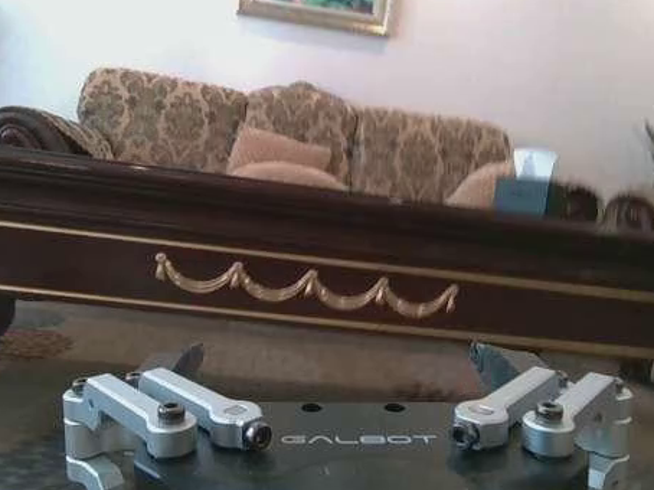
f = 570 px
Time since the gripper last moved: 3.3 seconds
<question>How much farther from the camera is pixel (x=13, y=58) than pixel (x=160, y=216)? (Unit: m) Round it.</question>
<answer>by 2.0m</answer>
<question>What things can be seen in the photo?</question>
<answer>There is a patterned sofa with cushions, a dark wooden table, a tissue box, part of a framed picture and a robot gripper.</answer>
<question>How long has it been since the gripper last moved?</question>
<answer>It has been 3.3 seconds since the gripper last moved.</answer>
<question>How far off is the table at (x=288, y=235) from whoever took this picture? (Unit: m) Round it.</question>
<answer>Roughly 0.8m from the viewpoint.</answer>
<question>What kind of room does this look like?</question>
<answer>It looks like a living room with traditional, ornate furniture.</answer>
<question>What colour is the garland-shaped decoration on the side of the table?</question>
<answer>Gold</answer>
